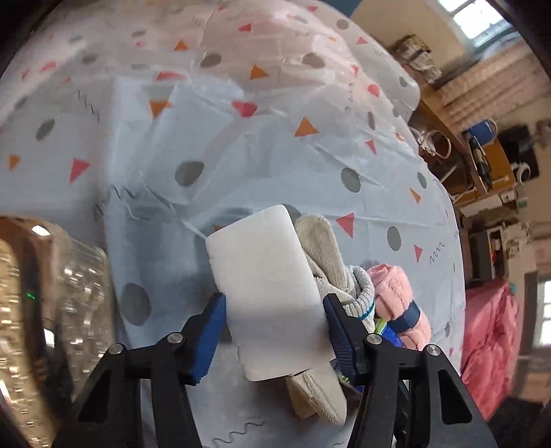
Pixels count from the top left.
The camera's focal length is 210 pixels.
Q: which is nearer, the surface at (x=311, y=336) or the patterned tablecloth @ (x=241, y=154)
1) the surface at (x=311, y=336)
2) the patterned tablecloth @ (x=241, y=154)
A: 1
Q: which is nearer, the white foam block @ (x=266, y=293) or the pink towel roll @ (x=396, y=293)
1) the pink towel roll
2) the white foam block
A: 2
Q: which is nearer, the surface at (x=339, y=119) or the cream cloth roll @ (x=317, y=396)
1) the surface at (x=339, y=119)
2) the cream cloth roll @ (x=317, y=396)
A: 2
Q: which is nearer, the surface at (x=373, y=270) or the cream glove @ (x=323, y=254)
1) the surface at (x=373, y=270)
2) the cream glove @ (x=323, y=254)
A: 2
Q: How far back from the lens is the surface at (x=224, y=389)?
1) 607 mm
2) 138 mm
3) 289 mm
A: 2
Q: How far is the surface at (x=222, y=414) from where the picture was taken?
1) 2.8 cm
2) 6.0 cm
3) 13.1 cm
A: 3
